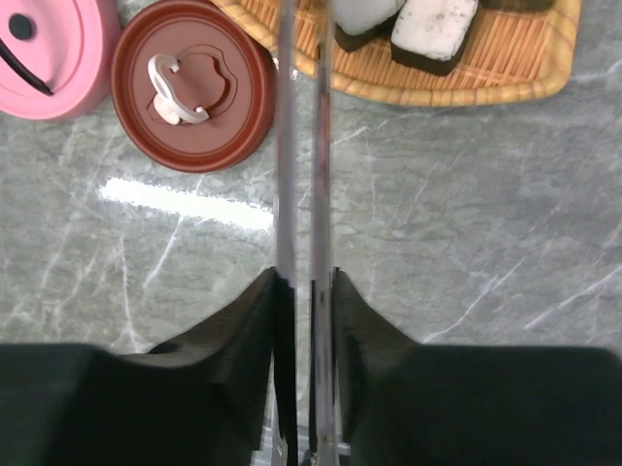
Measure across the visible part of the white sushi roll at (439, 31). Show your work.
Physical span ≈ 4.1 cm
Endpoints: (397, 19), (466, 40)
Span in pixels = √((466 - 397)² + (40 - 19)²) = 72 px
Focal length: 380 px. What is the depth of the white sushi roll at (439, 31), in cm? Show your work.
Distance = focal length × physical span / span in pixels = 380 × 4.1 / 72 = 21.6 cm
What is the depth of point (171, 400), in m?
0.049
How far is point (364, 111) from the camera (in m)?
0.266
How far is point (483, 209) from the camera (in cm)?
27.4
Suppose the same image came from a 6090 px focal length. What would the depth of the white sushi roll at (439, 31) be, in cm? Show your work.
Distance = focal length × physical span / span in pixels = 6090 × 4.1 / 72 = 346.8 cm
